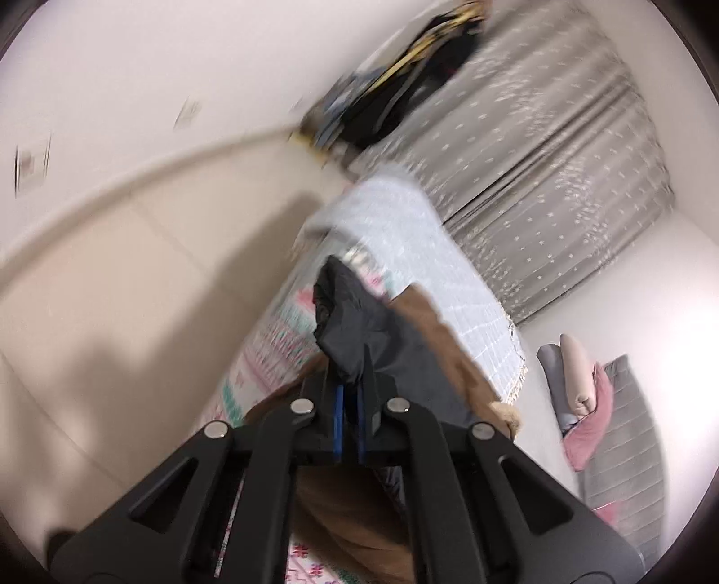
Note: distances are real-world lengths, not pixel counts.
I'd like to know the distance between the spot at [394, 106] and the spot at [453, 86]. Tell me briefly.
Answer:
Roughly 44 centimetres.
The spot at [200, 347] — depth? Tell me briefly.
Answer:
About 61 centimetres from the camera.
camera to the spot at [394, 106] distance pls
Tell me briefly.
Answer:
145 centimetres or so.
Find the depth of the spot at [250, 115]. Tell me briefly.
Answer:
The depth is 100 centimetres.
